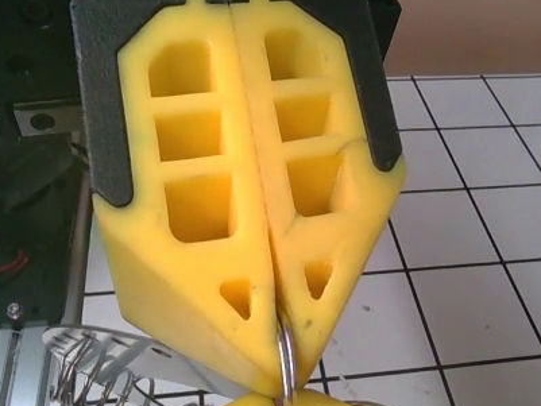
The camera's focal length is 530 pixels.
nearer item, the surface at x=514, y=269 vs the surface at x=370, y=100: surface at x=370, y=100
the surface at x=33, y=274 / the surface at x=306, y=29 distance (cm): 43.9
the surface at x=271, y=24 z distance from camera (cm): 9.3
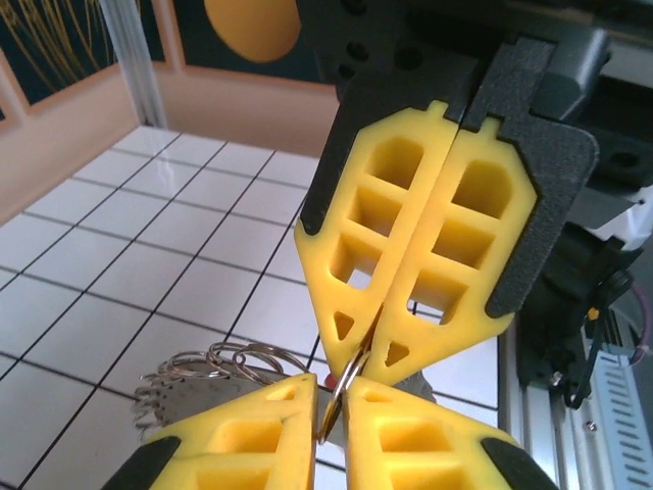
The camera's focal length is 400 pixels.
nearer item, the surface at x=160, y=204 vs the surface at x=171, y=452: surface at x=171, y=452
the surface at x=160, y=204 / the surface at x=95, y=97 distance (cm): 28.4
the surface at x=292, y=432 z distance from camera (cm): 6.7
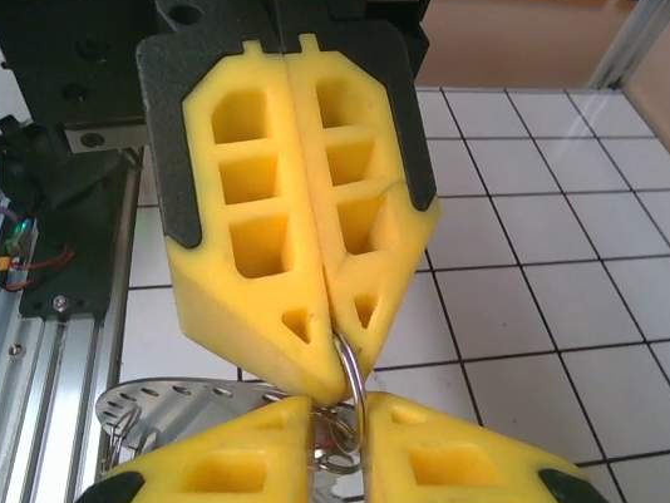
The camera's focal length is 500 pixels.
nearer item, the surface at x=497, y=55 vs the surface at x=37, y=438: surface at x=37, y=438
the surface at x=37, y=438 / the surface at x=26, y=10 distance (cm): 38.1
the surface at x=589, y=405 z distance from camera (cm): 45.1
